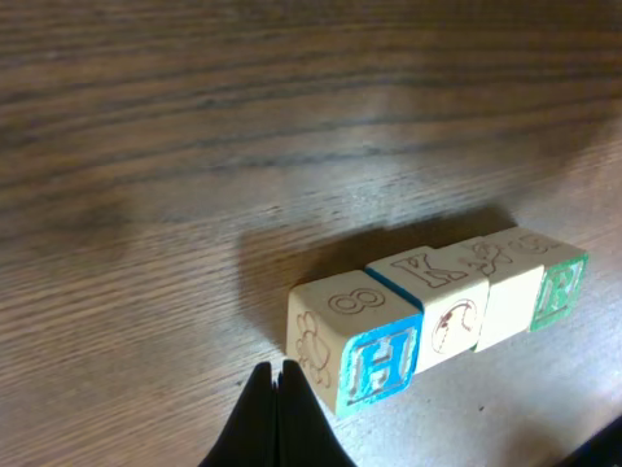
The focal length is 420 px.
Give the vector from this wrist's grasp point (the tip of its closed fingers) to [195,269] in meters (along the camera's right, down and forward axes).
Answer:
(-0.025, -0.024, 0.023)

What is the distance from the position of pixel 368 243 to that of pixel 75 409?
10.5 cm

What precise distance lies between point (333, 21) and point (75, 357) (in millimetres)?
114

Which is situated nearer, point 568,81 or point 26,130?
point 26,130

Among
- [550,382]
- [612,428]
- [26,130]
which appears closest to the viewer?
[26,130]

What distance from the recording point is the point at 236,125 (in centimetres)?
10.9

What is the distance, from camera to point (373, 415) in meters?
0.195

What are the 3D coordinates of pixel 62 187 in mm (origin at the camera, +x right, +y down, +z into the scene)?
(-57, -11, 92)

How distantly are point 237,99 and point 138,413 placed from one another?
0.098 m

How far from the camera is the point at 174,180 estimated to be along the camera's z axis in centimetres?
10.6

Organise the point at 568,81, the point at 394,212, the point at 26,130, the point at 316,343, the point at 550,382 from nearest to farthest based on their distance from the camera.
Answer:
1. the point at 26,130
2. the point at 316,343
3. the point at 394,212
4. the point at 568,81
5. the point at 550,382

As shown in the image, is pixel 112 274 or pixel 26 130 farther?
pixel 112 274

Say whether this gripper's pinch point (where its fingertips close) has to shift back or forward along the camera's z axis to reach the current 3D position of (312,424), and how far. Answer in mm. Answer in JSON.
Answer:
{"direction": "back", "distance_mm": 28}

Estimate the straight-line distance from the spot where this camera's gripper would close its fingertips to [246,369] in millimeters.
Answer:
51

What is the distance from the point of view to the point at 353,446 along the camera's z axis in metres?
0.195

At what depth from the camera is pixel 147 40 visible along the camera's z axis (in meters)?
0.091

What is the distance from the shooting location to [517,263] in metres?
0.162

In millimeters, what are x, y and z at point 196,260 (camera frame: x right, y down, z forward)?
(-33, 8, 117)

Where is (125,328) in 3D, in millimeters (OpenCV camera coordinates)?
(-52, 26, 113)

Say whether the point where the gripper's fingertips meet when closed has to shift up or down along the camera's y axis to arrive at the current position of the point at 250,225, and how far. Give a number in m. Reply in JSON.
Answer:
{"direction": "up", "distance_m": 0.037}

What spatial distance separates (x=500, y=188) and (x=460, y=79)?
5.6cm

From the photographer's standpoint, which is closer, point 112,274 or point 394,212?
point 112,274

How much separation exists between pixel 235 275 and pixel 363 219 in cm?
4.9

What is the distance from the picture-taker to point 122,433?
125mm

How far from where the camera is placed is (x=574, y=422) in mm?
353

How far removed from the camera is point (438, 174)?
6.23 inches
